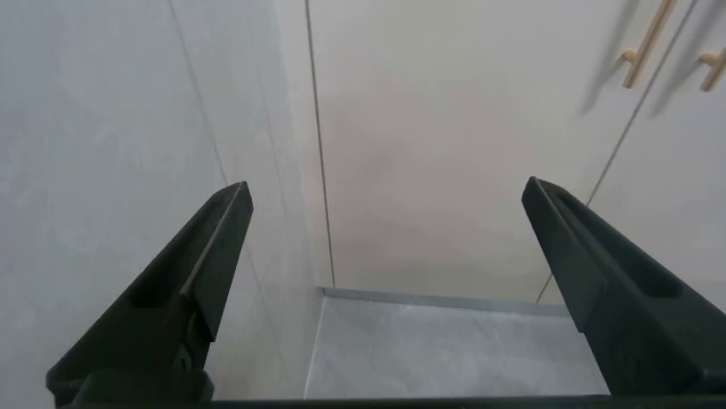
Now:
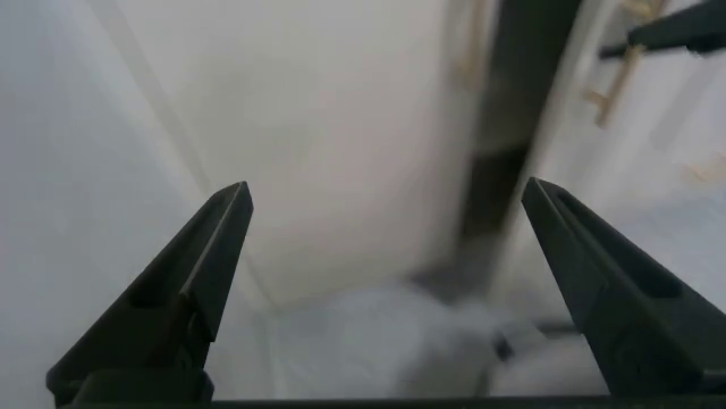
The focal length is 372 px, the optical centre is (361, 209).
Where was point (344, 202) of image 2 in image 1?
[439, 202]
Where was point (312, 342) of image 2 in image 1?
[358, 341]
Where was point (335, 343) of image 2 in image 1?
[381, 351]
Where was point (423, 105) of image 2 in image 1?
[559, 114]
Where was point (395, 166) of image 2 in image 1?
[505, 177]
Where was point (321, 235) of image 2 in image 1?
[403, 232]
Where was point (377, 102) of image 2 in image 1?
[510, 97]
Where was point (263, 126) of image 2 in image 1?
[388, 91]
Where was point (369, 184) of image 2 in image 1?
[471, 189]
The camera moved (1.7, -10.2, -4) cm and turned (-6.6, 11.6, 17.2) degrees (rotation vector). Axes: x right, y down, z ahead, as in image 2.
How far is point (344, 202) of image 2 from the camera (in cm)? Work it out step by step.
Match in image 1: (439, 202)
Lens distortion: small
With the camera's turn undone = (439, 202) rotated by (6.6, -11.6, -17.2) degrees = (352, 148)
Shift in y = 148 - 202 = -54 px
Pixels from centre = 148 - 209 = -61 px
Depth = (focal length * move down - pixels from centre * move ahead) / shift = (372 * (-10.2) - (-61) * (-4)) / (-54) = (-3794.4 - 244) / (-54) = -4038.4 / (-54) = 74.8 cm
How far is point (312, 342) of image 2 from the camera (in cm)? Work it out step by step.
Match in image 1: (358, 341)
Lens distortion: small
With the camera's turn undone = (358, 341) rotated by (6.6, -11.6, -17.2) degrees = (316, 302)
Shift in y = 302 - 342 = -40 px
Pixels from centre = 302 - 209 = 93 px
Depth = (focal length * move down - pixels from centre * move ahead) / shift = (372 * (-10.2) - 93 * (-4)) / (-40) = (-3794.4 - (-372)) / (-40) = -3422.4 / (-40) = 85.6 cm
